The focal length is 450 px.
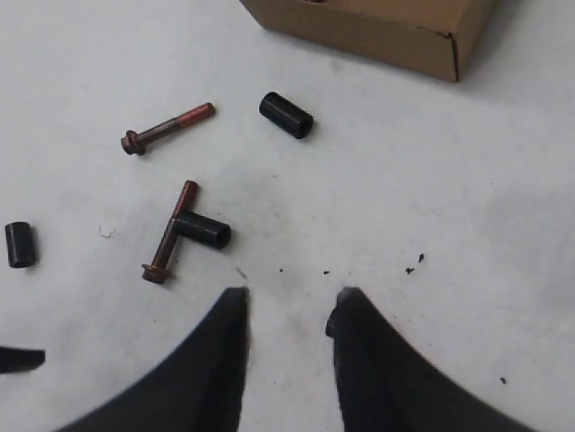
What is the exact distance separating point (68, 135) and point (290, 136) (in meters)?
0.199

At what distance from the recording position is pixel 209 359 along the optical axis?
82mm

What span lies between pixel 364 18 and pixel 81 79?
261 millimetres

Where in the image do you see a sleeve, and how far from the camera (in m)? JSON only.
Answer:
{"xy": [204, 230], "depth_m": 0.299}

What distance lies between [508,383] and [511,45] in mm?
188

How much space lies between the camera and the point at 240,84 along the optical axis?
0.329 m

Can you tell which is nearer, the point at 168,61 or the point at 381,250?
the point at 381,250

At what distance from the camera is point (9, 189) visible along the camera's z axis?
394mm

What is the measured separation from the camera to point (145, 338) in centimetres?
31.7

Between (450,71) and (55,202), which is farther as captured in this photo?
(55,202)

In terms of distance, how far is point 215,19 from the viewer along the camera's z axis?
34.9 cm

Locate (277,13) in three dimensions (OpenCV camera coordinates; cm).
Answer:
(-0.7, -13.1, 28.9)

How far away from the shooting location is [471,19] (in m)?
0.239

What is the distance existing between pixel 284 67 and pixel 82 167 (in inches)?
7.20

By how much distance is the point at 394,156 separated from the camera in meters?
0.277

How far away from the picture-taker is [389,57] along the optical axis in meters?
0.275

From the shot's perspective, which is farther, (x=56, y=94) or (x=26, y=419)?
(x=56, y=94)

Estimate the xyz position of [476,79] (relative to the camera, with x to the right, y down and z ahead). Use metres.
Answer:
(0.113, -0.081, 0.268)
